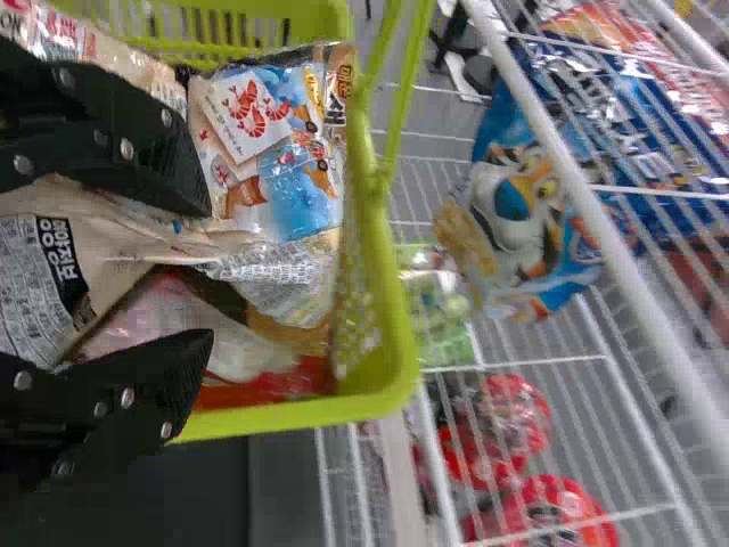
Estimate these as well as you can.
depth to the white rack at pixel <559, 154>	26 cm.
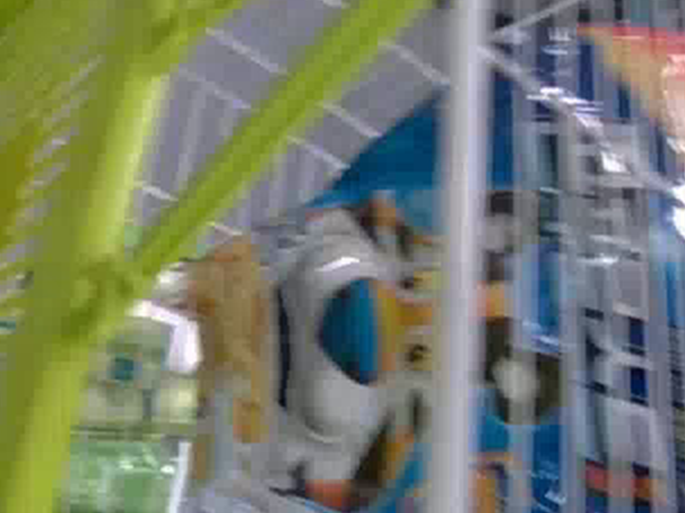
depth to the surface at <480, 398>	41 cm.
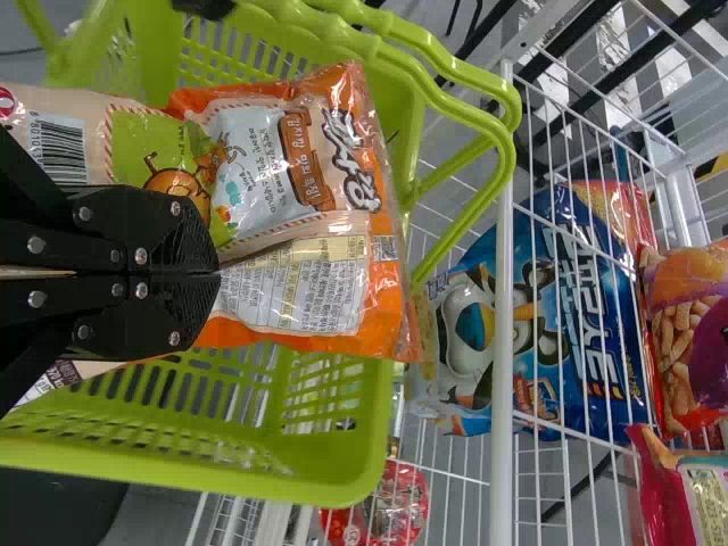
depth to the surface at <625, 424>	39 cm.
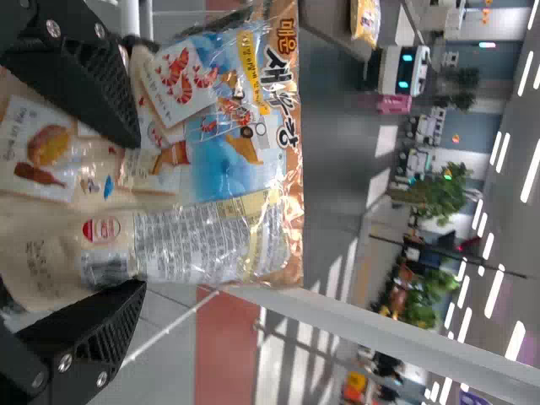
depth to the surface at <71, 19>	11 cm.
